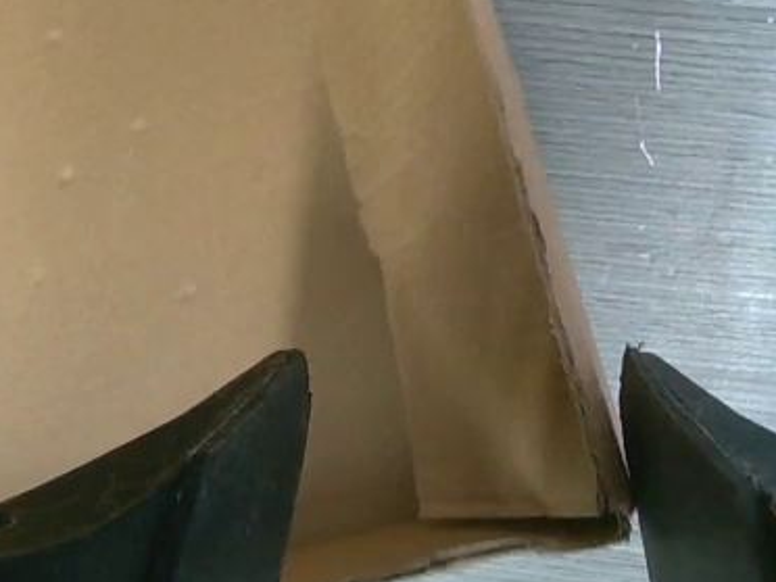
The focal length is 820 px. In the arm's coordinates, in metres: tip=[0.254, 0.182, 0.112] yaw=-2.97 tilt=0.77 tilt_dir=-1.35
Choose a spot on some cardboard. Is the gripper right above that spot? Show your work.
Cardboard: at (172, 115)
Where the gripper would land: (477, 290)
Gap right in the image ≈ -0.085 m
Gap up in the image ≈ 0.051 m
Image right, in the arm's axes = (cos(yaw), sin(yaw)) = (cos(-2.97), sin(-2.97)) = (-0.985, -0.171)
Image up, in the arm's axes = (-sin(yaw), cos(yaw)) = (0.171, -0.985)
Move = gap right * image right + gap up * image up = -0.085 * (-0.985, -0.171) + 0.051 * (0.171, -0.985) = (0.092, -0.036) m
New position = tip + move = (0.254, 0.182) + (0.092, -0.036) = (0.346, 0.146) m
Distance to move = sqrt(0.092^2 + (-0.036)^2) = 0.099 m
Lined up (within 0.02 m)? 0.099 >= 0.02, so no
